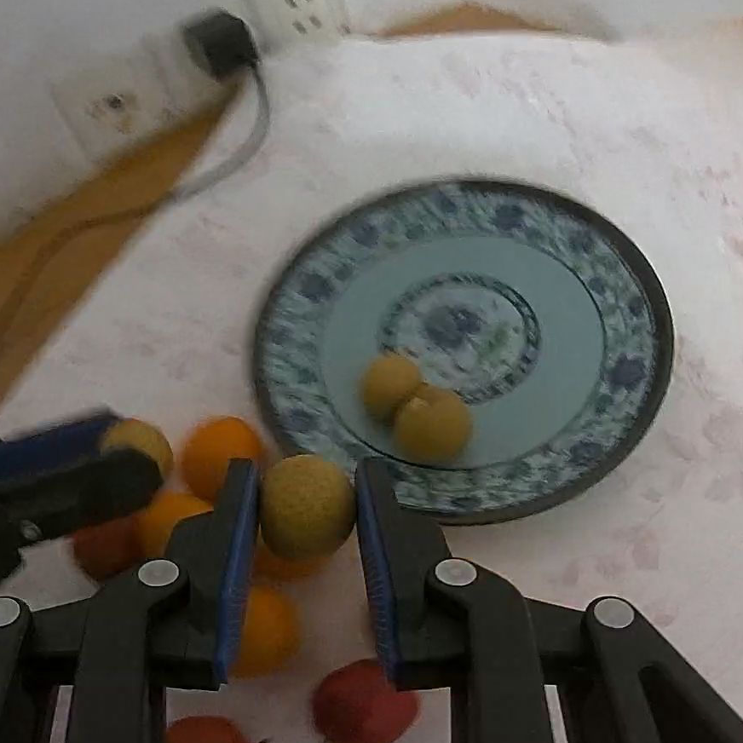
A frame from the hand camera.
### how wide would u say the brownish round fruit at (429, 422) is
0.026 m

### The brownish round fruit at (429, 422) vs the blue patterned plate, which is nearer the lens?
the brownish round fruit

